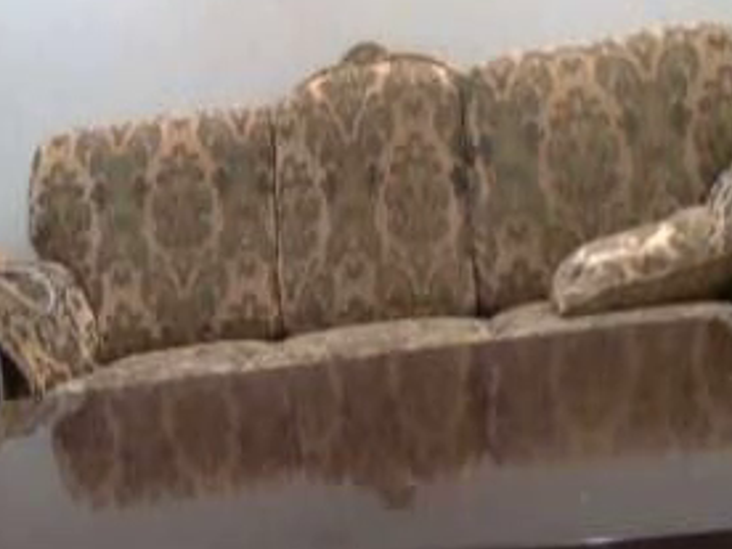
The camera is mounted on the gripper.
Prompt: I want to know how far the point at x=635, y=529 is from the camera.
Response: 0.63 m.

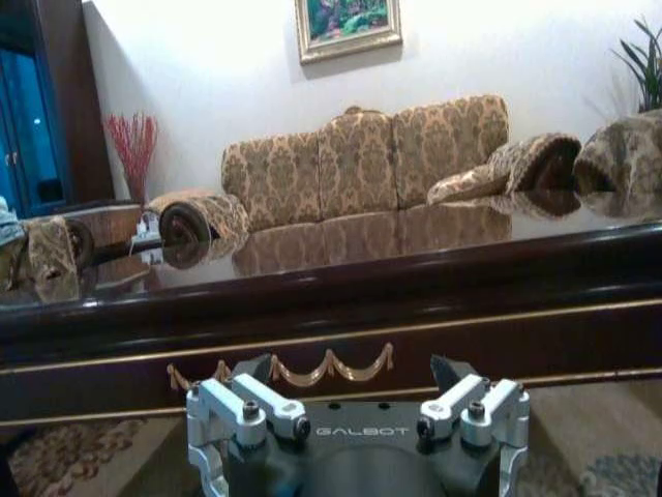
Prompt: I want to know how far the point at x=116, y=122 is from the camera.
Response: 2.65 m.

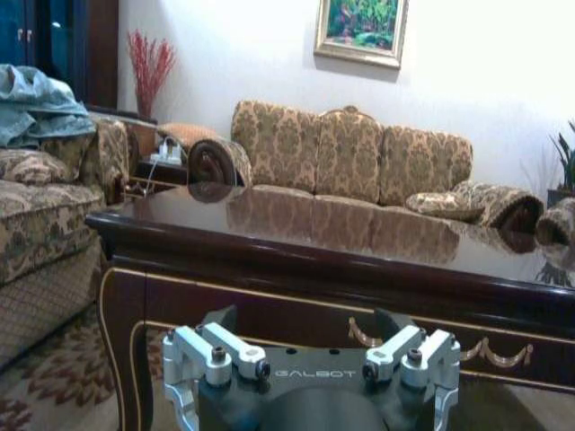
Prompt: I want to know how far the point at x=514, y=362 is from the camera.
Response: 0.72 m.

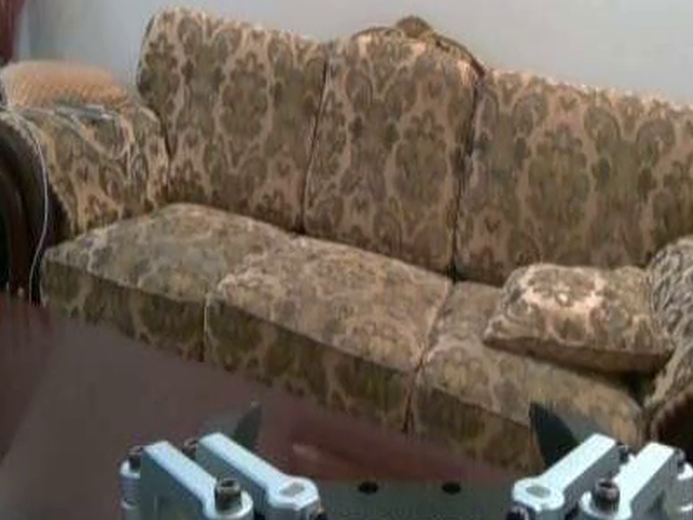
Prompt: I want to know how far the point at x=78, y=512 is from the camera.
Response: 0.73 m.

